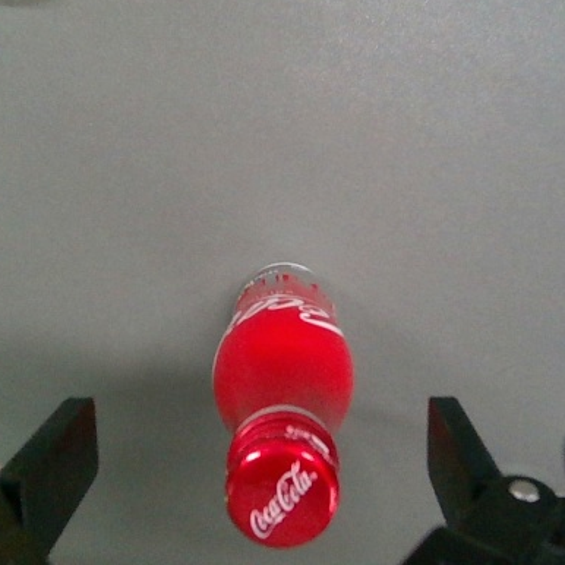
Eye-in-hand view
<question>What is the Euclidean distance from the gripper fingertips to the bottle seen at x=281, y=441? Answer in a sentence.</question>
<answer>Distance from the claw tips to the bottle seen at x=281, y=441 is estimated at 2.6 centimeters.</answer>
